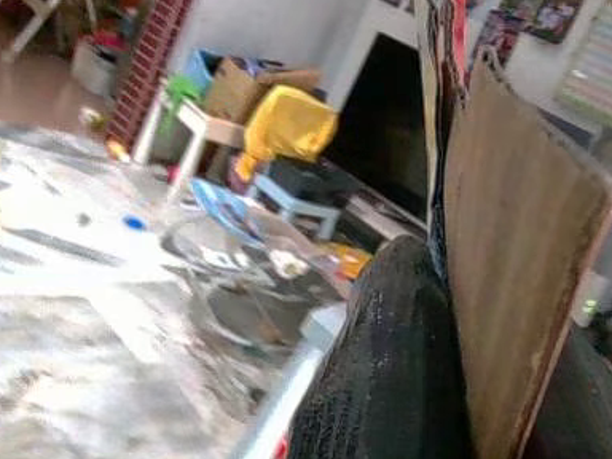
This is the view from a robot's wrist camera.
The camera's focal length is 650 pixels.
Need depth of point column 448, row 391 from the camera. 6 centimeters.
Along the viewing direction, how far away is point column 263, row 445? 125 centimeters.
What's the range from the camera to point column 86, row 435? 134 centimeters.
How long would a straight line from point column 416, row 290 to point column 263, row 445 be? 124 centimeters.
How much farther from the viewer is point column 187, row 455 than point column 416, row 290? 132 centimeters.
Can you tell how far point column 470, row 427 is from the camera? 6 centimeters.
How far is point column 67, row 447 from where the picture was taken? 129 centimeters.
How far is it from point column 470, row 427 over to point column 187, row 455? 143 centimeters.
